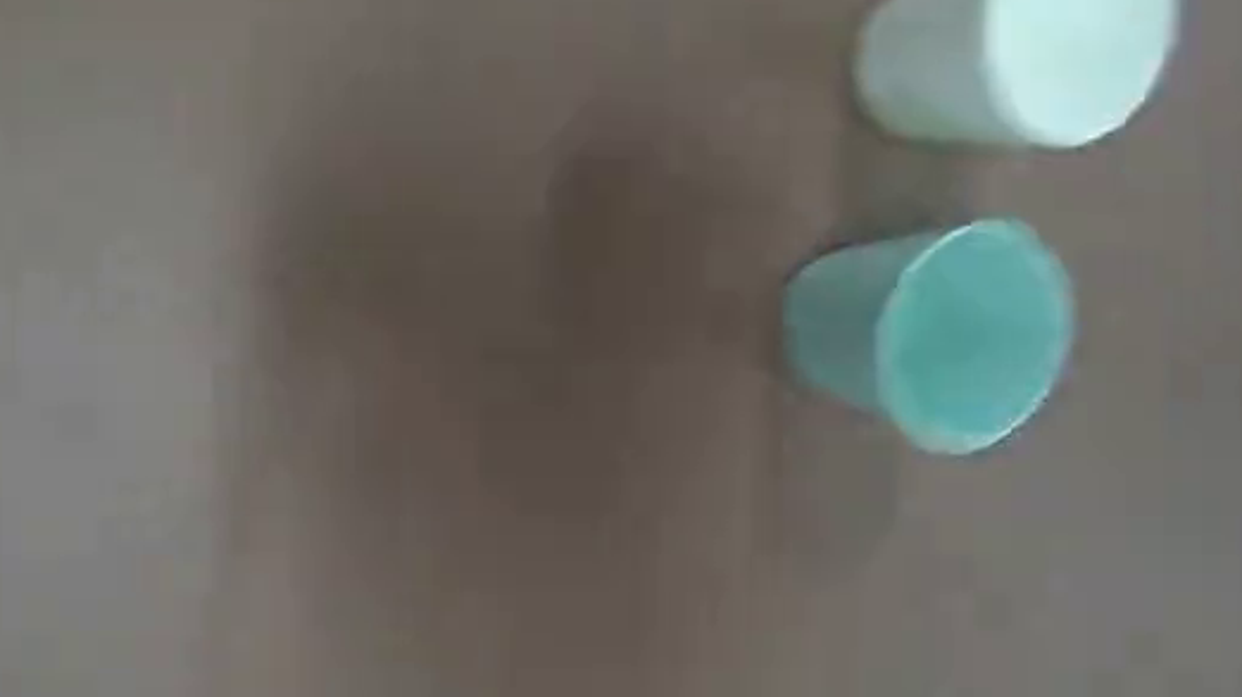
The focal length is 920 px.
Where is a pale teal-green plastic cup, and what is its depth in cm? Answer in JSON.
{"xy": [936, 331], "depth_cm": 34.7}
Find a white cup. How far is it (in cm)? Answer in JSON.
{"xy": [1031, 41], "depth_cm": 29.1}
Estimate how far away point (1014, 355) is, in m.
0.329
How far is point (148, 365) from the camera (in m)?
0.313
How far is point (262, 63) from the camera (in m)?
0.304
